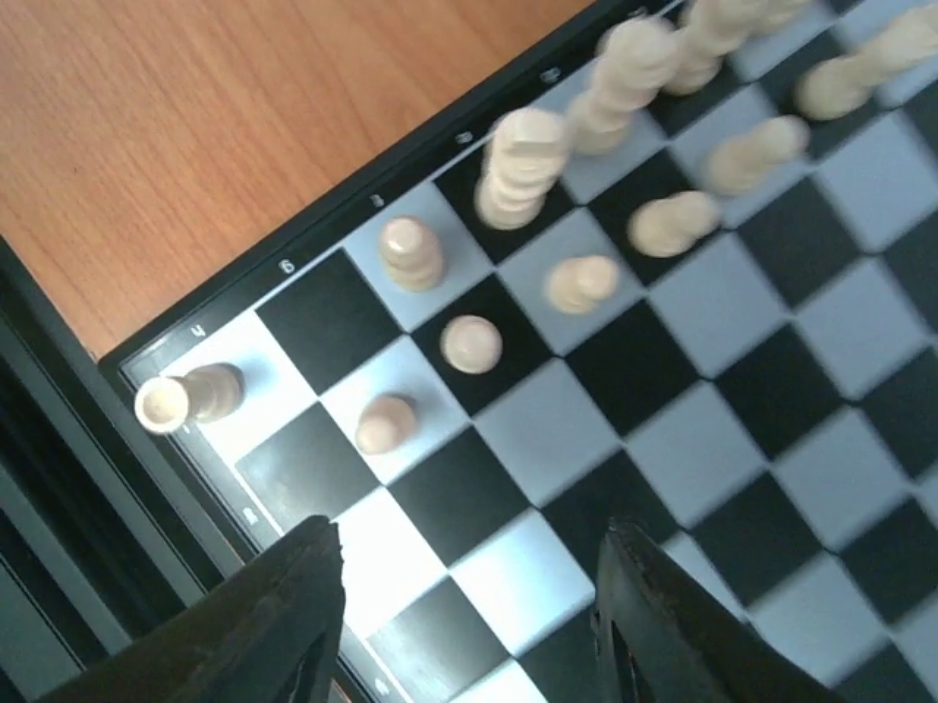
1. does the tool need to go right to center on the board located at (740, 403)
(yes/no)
Yes.
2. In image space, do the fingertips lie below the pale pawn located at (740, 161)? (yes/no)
Yes.
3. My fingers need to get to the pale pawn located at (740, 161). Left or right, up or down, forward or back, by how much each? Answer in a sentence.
The three-part move needed to put the fingertips on the pale pawn located at (740, 161) is 2.8 inches to the right, 2.0 inches up and 3.6 inches forward.
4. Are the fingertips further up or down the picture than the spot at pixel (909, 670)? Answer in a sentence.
The fingertips are further up in the picture.
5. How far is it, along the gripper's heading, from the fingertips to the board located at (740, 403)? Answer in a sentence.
The axial distance from the jaws to the board located at (740, 403) is 3.0 inches.
